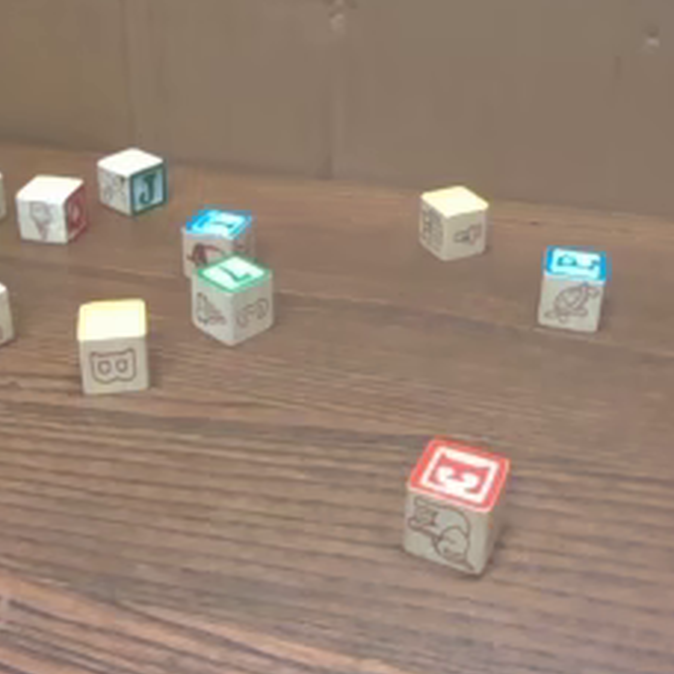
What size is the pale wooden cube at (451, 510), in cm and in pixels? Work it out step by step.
Physical span ≈ 4.1 cm
Edge pixels: (439, 562), (467, 447)
Apparent span = √((467 − 439)² + (562 − 447)²) = 118 px
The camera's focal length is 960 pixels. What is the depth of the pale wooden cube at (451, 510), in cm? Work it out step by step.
Depth = focal length × physical span / apparent span = 960 × 4.1 / 118 = 33.4 cm
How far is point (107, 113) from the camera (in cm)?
69.6
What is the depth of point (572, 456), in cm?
39.3
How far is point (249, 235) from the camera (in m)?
0.53
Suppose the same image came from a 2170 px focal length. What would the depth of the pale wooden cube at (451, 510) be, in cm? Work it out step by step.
Depth = focal length × physical span / apparent span = 2170 × 4.1 / 118 = 75.4 cm
